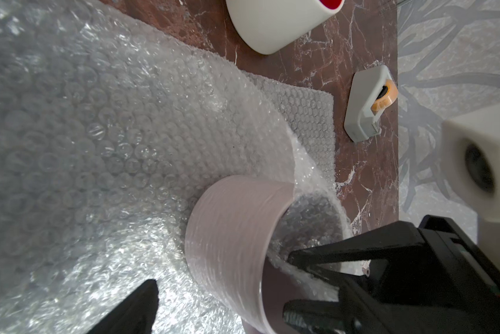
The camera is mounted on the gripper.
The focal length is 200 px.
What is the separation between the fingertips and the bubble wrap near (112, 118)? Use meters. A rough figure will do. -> The fingertips are 0.13 m from the bubble wrap near (112, 118).
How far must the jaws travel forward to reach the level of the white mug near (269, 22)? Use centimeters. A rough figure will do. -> About 15 cm, forward only.
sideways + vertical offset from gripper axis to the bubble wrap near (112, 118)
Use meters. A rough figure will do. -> The sideways and vertical offset from the gripper's axis to the bubble wrap near (112, 118) is 0.09 m to the left and 0.06 m up.
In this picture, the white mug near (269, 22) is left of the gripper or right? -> Hmm, right.
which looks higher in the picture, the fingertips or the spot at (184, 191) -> The spot at (184, 191) is higher in the picture.
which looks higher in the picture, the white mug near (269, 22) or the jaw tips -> In the picture, the white mug near (269, 22) appears higher than the jaw tips.
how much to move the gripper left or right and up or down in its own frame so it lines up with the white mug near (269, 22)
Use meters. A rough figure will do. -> In the gripper frame, pointing the fingers straight at the white mug near (269, 22) calls for a shift of 0.02 m to the right and 0.12 m up.
